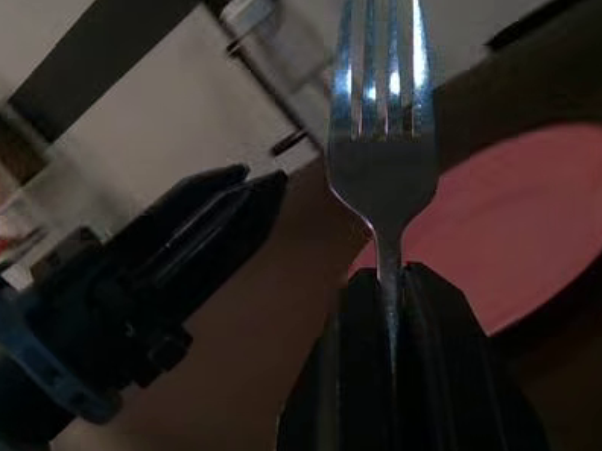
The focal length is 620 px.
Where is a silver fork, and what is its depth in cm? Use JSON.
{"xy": [382, 169], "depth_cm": 12.4}
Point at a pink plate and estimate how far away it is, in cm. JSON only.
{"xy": [522, 216], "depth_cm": 38.9}
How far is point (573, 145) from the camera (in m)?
0.39
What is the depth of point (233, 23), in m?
0.63
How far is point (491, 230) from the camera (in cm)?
40.1
